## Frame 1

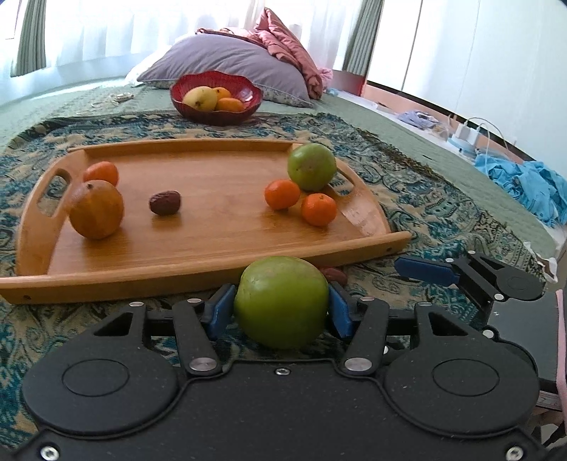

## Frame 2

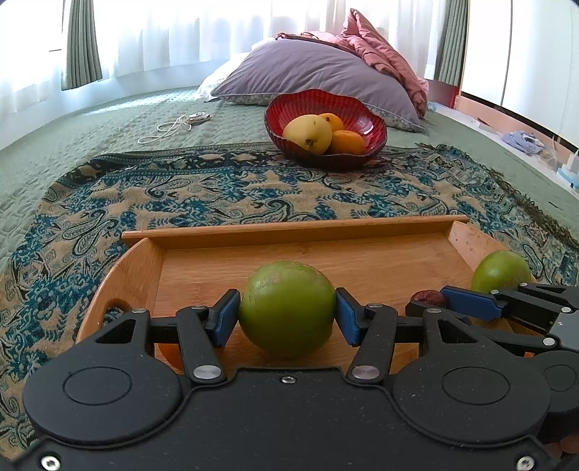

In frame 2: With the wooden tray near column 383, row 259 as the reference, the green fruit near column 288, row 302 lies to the left in the picture.
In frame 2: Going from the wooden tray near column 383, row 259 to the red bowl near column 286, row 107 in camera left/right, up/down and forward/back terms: 9.1 centimeters left, 25.3 centimeters up and 22.9 centimeters forward.
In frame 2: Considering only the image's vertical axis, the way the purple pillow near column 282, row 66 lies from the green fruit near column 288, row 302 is up.
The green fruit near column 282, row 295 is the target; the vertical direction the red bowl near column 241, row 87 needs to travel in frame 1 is down.
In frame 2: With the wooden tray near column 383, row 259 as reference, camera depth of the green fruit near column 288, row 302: closer.
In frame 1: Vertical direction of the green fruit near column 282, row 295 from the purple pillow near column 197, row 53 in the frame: down
